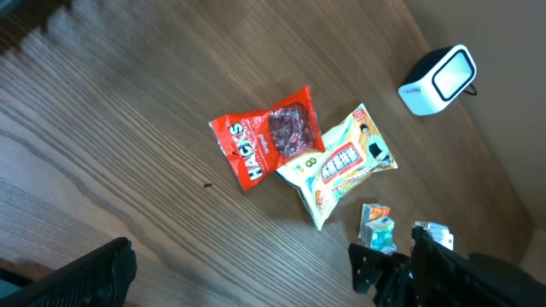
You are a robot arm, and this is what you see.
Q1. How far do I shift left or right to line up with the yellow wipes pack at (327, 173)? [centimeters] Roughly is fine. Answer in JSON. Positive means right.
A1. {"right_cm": 9}

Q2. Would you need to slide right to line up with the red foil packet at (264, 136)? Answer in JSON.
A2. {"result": false}

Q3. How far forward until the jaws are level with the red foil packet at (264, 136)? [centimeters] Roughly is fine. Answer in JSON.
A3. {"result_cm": 31}

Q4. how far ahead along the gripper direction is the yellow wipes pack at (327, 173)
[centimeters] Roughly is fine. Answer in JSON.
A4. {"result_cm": 34}

